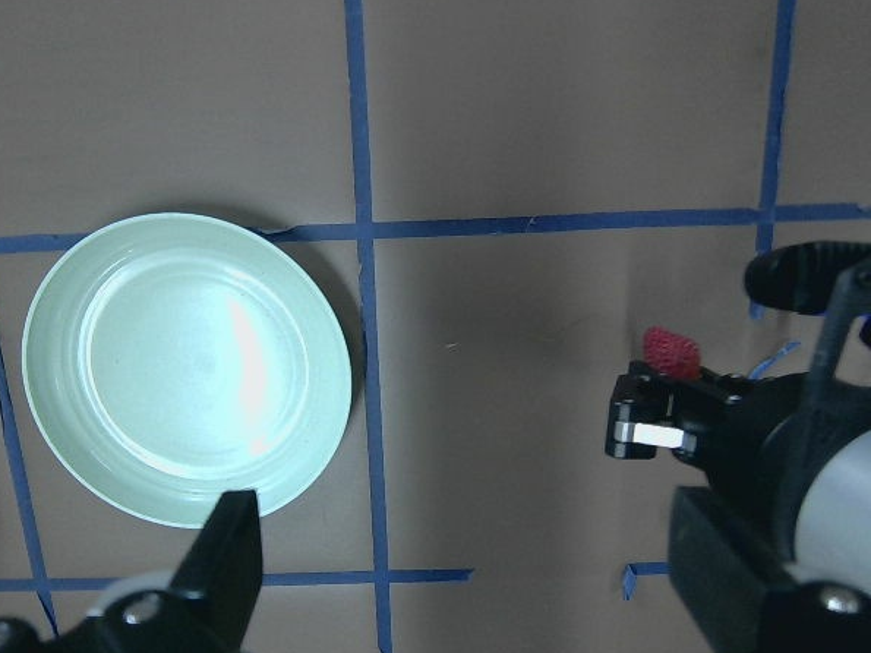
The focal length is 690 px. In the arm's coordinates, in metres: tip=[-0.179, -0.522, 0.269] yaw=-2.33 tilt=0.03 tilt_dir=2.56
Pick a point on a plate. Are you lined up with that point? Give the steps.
Plate: at (186, 365)
Spot straight below the gripper: (440, 302)
Offset right in the picture: about -0.159 m
Offset up in the picture: about -0.036 m
Picture right, in the arm's axes = (cos(yaw), sin(yaw)) = (cos(-2.33), sin(-2.33)) = (-0.688, -0.725)
Picture up, in the arm's axes = (-sin(yaw), cos(yaw)) = (0.725, -0.688)
Move = offset right * picture right + offset up * picture up = -0.159 * (-0.688, -0.725) + (-0.036) * (0.725, -0.688) = (0.083, 0.140) m
Goal = tip + move = (-0.179, -0.522) + (0.083, 0.140) = (-0.096, -0.382) m
Distance to move = sqrt(0.083^2 + 0.140^2) = 0.163 m
Lined up (within 0.02 m)? 0.163 >= 0.02, so no
